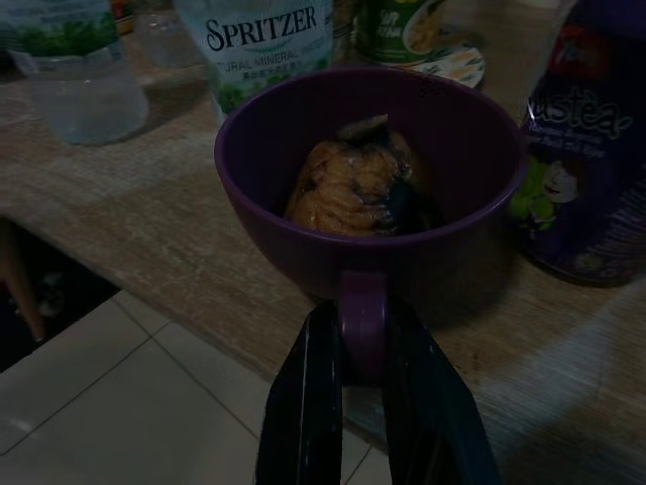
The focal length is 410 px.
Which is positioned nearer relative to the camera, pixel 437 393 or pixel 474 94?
pixel 437 393

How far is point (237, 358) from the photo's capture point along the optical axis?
0.522ft

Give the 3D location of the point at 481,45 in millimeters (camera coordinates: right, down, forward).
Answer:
(150, -180, 383)

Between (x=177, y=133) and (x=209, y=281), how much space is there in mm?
139

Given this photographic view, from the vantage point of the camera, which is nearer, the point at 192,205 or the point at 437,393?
the point at 437,393

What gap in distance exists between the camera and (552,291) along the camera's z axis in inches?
6.75

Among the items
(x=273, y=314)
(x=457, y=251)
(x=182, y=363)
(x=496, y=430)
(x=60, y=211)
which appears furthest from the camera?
(x=182, y=363)

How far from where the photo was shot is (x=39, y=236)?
8.29 inches

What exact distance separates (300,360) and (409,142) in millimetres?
118

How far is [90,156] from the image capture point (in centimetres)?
25.9

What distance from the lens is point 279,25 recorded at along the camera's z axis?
19.9 cm

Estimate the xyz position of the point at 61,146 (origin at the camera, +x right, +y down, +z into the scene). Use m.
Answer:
(-0.174, -0.060, 0.270)

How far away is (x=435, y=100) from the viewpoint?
15.7 cm

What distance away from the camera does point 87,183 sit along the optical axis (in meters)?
0.24

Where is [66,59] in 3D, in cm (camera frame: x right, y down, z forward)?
(-14.3, -9.9, 22.7)

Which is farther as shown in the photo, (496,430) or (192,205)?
(192,205)

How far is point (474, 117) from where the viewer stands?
143 millimetres

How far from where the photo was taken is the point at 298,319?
16.8 centimetres

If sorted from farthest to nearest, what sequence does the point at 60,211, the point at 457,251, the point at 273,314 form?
the point at 60,211
the point at 273,314
the point at 457,251

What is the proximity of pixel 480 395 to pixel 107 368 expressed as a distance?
994 mm

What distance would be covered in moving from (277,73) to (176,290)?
0.12 metres

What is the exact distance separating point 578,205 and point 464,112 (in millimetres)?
56

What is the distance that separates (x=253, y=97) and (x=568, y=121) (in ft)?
0.37
